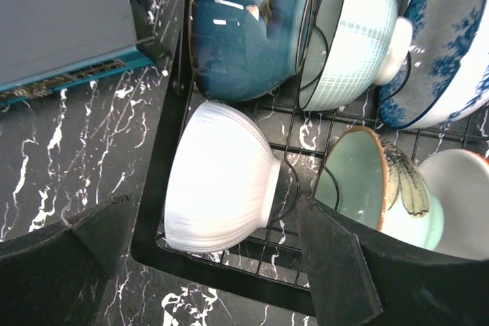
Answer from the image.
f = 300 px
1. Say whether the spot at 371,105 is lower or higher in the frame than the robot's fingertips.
The spot at 371,105 is higher in the frame.
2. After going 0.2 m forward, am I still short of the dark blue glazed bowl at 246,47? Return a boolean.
False
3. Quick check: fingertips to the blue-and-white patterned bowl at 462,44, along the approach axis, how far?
The blue-and-white patterned bowl at 462,44 is 0.078 m ahead.
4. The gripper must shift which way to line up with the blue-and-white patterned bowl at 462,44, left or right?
Right, I think.
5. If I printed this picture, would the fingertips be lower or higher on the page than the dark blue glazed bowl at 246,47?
The fingertips are lower in the picture.
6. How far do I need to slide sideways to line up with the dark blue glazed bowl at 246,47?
Roughly 0.022 m right for the dark blue glazed bowl at 246,47.
